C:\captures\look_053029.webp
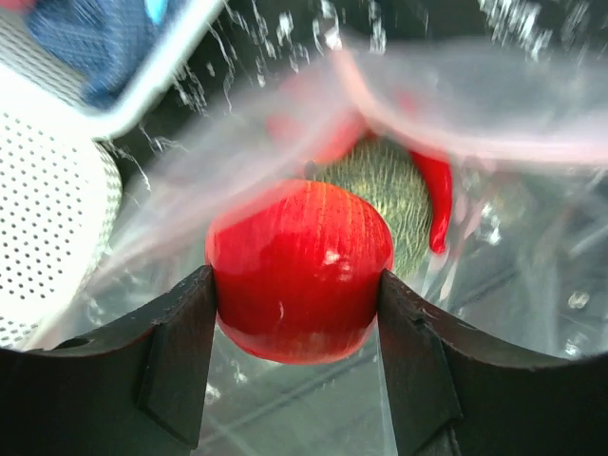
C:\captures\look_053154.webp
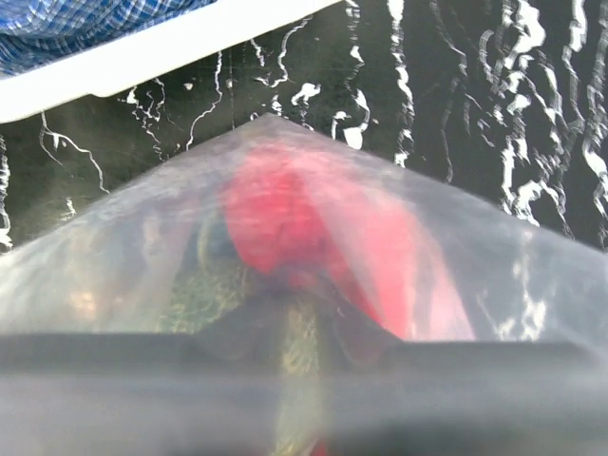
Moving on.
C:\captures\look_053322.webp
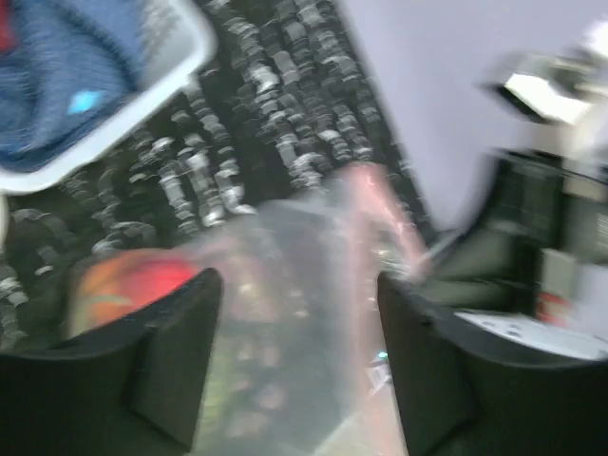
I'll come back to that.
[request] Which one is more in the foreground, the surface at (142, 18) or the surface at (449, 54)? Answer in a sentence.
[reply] Between the surface at (142, 18) and the surface at (449, 54), the one that comes first in depth is the surface at (142, 18).
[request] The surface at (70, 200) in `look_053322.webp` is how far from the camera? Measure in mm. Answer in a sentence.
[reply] Measured from the camera, the surface at (70, 200) in `look_053322.webp` is 388 mm away.
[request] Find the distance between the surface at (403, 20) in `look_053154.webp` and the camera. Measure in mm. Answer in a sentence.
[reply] The distance between the lens and the surface at (403, 20) in `look_053154.webp` is 282 mm.
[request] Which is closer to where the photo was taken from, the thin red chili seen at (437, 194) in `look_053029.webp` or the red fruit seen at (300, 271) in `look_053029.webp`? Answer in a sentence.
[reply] Looking at the thin red chili seen at (437, 194) in `look_053029.webp` and the red fruit seen at (300, 271) in `look_053029.webp`, the camera sits closer to the red fruit.
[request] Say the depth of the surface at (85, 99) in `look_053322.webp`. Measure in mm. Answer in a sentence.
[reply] From where the picture was taken, the surface at (85, 99) in `look_053322.webp` is about 335 mm away.
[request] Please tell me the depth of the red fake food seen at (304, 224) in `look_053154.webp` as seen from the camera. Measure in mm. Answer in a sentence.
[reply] From the lens, the red fake food seen at (304, 224) in `look_053154.webp` is about 170 mm away.
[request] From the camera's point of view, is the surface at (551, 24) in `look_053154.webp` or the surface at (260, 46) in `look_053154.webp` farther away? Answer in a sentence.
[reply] When the surface at (260, 46) in `look_053154.webp` and the surface at (551, 24) in `look_053154.webp` are compared by camera distance, the farther is the surface at (551, 24) in `look_053154.webp`.
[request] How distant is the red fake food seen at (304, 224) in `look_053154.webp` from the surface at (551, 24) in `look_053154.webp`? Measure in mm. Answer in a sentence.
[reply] A string stretched from the surface at (551, 24) in `look_053154.webp` to the red fake food seen at (304, 224) in `look_053154.webp` would measure 315 mm.
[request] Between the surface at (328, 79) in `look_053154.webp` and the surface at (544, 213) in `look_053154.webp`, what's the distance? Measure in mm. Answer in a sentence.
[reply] distance from the surface at (328, 79) in `look_053154.webp` to the surface at (544, 213) in `look_053154.webp` is roughly 232 mm
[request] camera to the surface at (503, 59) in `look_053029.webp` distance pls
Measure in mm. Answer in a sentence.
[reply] The distance from the camera to the surface at (503, 59) in `look_053029.webp` is 364 mm.
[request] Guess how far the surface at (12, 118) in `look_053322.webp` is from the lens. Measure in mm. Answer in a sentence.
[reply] The image puts the surface at (12, 118) in `look_053322.webp` at a depth of 322 mm.
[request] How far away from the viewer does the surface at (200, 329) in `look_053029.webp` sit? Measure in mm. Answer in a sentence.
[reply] The surface at (200, 329) in `look_053029.webp` is at a depth of 114 mm.
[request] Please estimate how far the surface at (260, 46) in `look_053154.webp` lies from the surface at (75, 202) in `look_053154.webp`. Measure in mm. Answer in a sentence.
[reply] As the crow flies, the surface at (260, 46) in `look_053154.webp` to the surface at (75, 202) in `look_053154.webp` is 160 mm.
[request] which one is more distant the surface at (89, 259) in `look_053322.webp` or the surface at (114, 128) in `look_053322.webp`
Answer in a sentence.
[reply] Of the two, the surface at (89, 259) in `look_053322.webp` and the surface at (114, 128) in `look_053322.webp`, the farther is the surface at (89, 259) in `look_053322.webp`.
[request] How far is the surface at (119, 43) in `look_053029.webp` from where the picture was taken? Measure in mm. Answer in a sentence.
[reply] The depth of the surface at (119, 43) in `look_053029.webp` is 266 mm.
